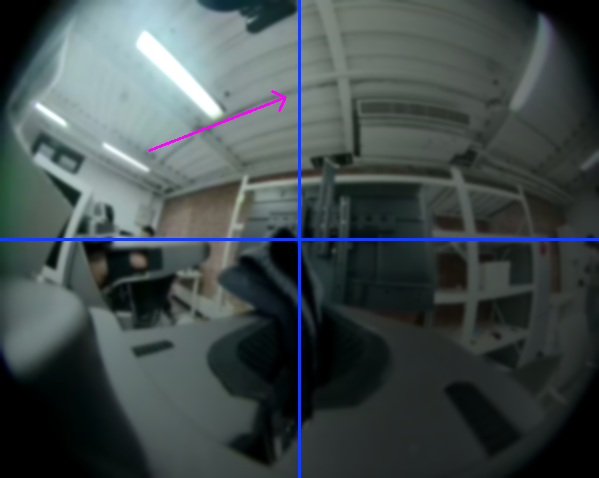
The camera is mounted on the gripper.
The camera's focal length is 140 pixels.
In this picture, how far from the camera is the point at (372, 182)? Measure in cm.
75

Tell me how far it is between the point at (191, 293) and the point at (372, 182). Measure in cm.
321

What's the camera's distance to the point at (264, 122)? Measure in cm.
153

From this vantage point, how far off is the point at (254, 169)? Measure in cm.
217

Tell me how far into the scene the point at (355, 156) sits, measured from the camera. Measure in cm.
156

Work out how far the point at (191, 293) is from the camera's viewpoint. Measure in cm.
215

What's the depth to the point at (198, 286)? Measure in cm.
216

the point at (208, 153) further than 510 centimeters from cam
nope

